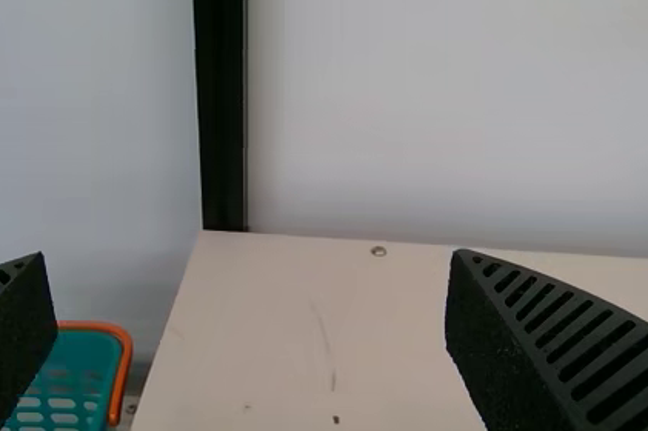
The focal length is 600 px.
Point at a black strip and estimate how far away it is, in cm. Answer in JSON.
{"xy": [231, 46], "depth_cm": 49.2}
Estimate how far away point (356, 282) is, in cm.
51.0
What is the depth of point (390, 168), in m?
0.58
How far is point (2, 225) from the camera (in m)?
0.62
